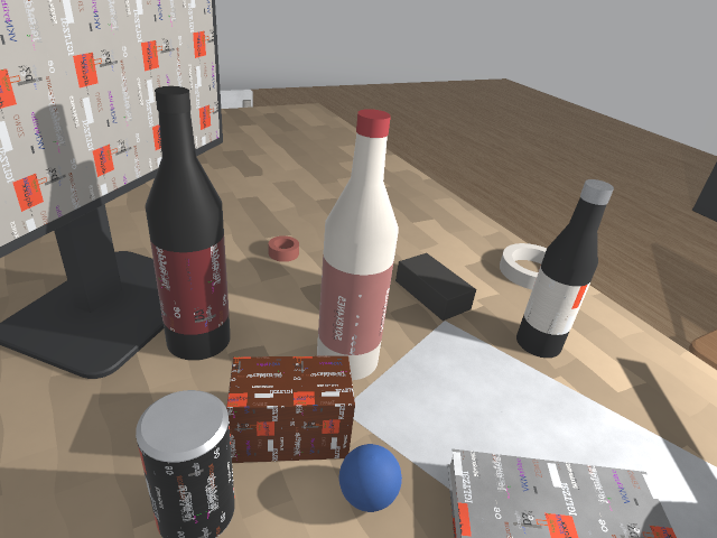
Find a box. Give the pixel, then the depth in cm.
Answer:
(435, 286), 70.4 cm

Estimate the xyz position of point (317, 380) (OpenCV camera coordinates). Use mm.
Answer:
(-39, 106, 479)

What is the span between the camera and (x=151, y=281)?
2.288 feet

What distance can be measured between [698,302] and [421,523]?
2.48 metres

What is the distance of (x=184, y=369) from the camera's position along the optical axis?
0.58 m

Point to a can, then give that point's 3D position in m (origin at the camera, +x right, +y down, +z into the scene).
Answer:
(187, 464), at (-0.121, 0.138, 0.356)

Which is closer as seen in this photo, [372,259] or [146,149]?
[372,259]

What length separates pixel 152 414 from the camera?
0.38 meters

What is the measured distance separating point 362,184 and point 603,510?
0.37 meters

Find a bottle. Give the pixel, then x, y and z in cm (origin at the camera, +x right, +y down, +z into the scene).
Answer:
(359, 254), at (0.1, -1.4, 49.6)

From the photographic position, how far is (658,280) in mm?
2515

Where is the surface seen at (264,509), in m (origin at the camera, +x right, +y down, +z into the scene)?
(-0.084, 0.215, 0.451)

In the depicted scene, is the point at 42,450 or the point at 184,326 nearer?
the point at 42,450

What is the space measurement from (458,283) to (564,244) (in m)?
0.17

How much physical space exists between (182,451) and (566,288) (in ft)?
1.49

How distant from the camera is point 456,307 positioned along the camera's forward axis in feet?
2.30

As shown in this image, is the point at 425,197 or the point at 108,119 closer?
the point at 108,119

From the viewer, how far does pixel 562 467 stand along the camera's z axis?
1.598 feet

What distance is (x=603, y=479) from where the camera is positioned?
0.48m

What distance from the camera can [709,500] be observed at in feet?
1.64
